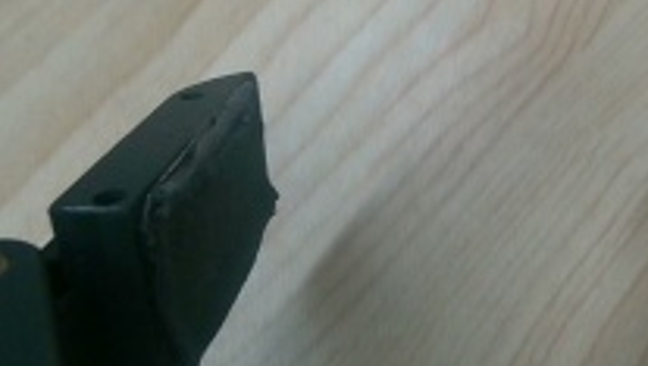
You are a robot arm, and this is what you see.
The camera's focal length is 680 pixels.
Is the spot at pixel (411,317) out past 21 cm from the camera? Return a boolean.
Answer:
false
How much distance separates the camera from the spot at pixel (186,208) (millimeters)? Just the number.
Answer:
78
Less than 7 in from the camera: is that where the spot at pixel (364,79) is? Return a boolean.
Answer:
true
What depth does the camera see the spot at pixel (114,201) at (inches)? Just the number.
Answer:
2.9
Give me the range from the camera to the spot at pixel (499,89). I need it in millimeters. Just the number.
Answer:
120
